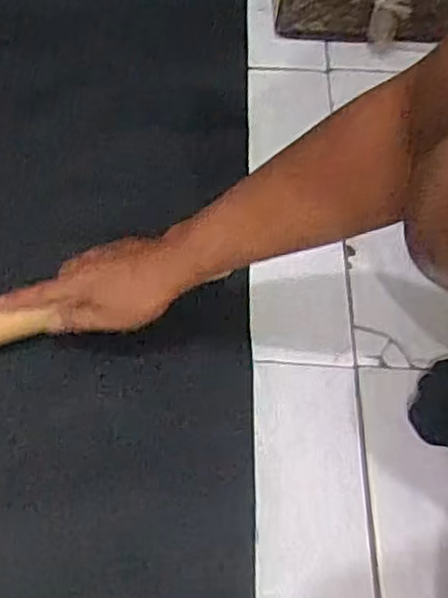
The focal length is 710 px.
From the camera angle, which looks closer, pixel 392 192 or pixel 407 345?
pixel 392 192

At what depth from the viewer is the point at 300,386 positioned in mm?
673

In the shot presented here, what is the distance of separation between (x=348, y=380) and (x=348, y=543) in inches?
5.67

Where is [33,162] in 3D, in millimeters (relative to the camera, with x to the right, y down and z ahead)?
(-268, -192, 972)

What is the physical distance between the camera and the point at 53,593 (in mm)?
611

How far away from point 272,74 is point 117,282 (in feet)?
1.352

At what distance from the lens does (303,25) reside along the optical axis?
87.6 cm

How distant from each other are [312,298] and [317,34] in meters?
0.372

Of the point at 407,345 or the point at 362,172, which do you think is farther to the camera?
the point at 407,345

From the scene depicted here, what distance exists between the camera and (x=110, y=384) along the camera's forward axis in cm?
66.4

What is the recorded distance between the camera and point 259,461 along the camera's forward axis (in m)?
0.637

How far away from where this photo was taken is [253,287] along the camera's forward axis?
2.325 feet

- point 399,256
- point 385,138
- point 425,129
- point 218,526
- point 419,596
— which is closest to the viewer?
point 425,129

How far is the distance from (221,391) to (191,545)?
138 mm

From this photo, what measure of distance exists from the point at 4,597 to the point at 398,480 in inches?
13.77

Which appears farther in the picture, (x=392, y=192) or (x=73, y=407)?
(x=73, y=407)

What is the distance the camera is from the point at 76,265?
23.63 inches

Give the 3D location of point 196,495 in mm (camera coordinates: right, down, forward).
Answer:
(-27, 178, 657)

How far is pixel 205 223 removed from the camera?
1.803ft

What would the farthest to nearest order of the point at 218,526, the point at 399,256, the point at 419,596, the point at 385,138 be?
the point at 399,256 > the point at 218,526 > the point at 419,596 > the point at 385,138

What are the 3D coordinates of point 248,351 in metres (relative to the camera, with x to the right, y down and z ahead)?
(0.022, 0.049, 0.682)

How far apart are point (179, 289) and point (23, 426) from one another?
208 millimetres

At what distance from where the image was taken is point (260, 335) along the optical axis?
690mm
